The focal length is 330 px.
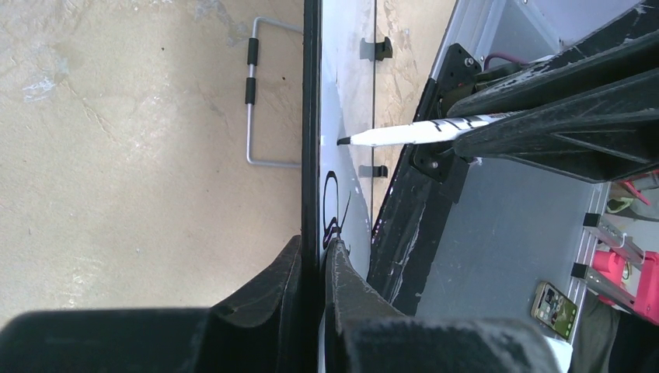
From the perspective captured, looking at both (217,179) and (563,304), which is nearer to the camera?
(217,179)

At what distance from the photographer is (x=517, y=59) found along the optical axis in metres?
0.570

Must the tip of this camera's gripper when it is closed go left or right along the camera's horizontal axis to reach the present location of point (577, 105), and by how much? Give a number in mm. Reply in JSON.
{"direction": "right", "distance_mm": 100}

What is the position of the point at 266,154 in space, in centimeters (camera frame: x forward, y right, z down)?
(35.4, -7.3, -3.7)

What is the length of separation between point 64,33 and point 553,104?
1.137 feet

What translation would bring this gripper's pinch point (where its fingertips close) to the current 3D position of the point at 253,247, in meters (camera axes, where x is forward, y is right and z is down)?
(0.201, -0.077, 0.036)

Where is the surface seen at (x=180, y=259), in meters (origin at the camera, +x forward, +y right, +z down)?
(0.314, -0.146, 0.067)

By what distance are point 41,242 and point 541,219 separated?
2.345 ft

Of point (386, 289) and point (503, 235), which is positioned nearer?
point (386, 289)

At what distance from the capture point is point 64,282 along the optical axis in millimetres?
271

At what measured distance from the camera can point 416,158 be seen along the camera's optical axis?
45.0cm

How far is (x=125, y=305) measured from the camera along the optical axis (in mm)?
292

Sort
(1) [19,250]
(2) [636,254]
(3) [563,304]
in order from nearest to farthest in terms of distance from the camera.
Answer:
1. (1) [19,250]
2. (3) [563,304]
3. (2) [636,254]

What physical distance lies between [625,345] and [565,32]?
0.819 m

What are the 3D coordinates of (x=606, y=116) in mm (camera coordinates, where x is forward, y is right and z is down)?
(120, 99, -26)

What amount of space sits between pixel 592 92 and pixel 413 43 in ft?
1.221

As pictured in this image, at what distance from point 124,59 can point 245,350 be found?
32.5 centimetres

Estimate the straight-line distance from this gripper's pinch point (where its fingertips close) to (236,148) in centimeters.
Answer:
22.1

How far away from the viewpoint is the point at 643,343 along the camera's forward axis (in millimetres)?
865

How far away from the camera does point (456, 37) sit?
0.494 meters

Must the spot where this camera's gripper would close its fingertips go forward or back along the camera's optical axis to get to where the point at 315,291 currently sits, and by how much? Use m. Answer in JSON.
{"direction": "back", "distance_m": 0.037}

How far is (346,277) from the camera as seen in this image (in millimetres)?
97

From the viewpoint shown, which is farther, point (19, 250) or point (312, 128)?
point (19, 250)

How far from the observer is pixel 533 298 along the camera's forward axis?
612 millimetres

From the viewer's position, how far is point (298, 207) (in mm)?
374

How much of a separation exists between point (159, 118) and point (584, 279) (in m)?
0.809

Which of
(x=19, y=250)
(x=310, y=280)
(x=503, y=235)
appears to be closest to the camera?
(x=310, y=280)
